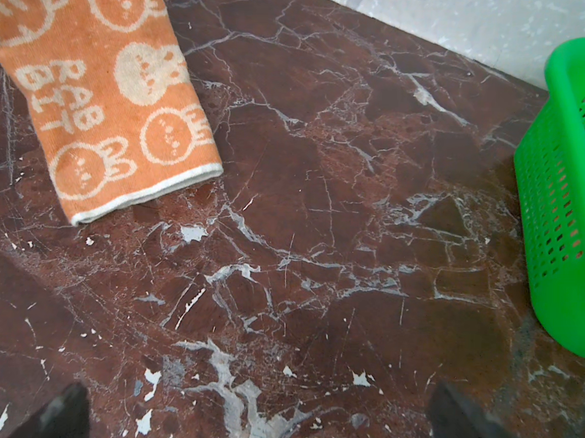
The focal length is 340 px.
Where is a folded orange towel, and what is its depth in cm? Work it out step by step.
Location: (97, 70)
Endpoints: (0, 62), (164, 2)
Apparent span = √((164 - 0)² + (62 - 2)²) = 175 px
Actual span ≈ 12.5 cm
Depth = focal length × actual span / apparent span = 340 × 12.5 / 175 = 24.3 cm
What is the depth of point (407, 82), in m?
0.394
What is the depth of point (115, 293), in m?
0.248
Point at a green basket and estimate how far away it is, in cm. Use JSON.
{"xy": [562, 266], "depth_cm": 23.2}
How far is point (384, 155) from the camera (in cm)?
33.7
